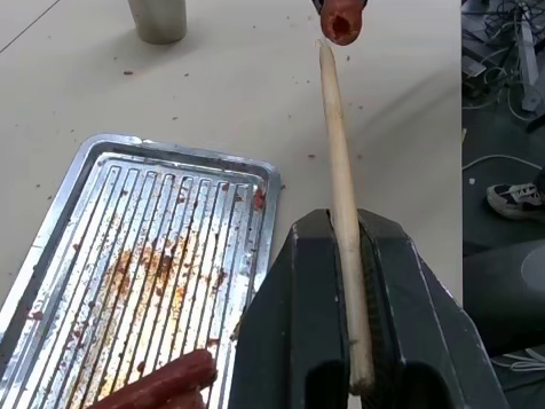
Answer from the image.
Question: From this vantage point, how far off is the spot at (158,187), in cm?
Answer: Approximately 31.8 cm.

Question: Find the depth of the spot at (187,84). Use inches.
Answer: I'd estimate 15.5 in.

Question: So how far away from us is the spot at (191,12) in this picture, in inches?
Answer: Roughly 18.0 in.

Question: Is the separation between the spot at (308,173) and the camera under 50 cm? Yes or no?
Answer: Yes.

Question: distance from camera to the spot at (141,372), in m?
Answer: It's about 0.242 m away.

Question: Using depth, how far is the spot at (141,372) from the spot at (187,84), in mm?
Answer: They're about 246 mm apart.

